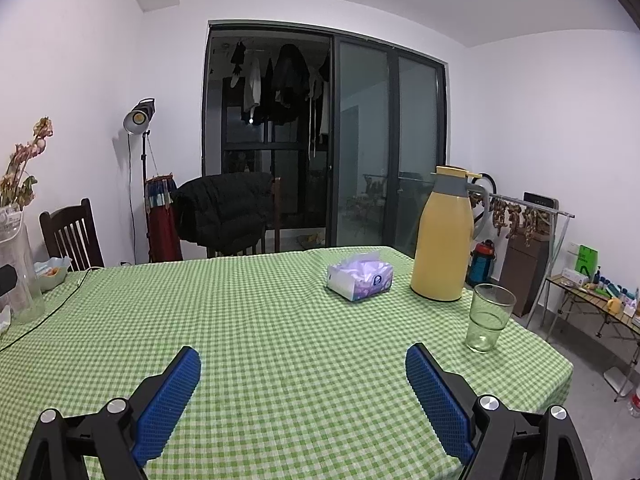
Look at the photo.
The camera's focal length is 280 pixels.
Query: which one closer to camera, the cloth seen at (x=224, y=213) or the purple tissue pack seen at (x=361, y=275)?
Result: That's the purple tissue pack.
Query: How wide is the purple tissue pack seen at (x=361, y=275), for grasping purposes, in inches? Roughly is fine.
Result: I'd say 4 inches.
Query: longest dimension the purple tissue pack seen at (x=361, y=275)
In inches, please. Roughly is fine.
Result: Estimated 6 inches.
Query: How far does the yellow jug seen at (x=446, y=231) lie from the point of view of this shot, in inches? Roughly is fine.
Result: The yellow jug seen at (x=446, y=231) sits about 21 inches away.
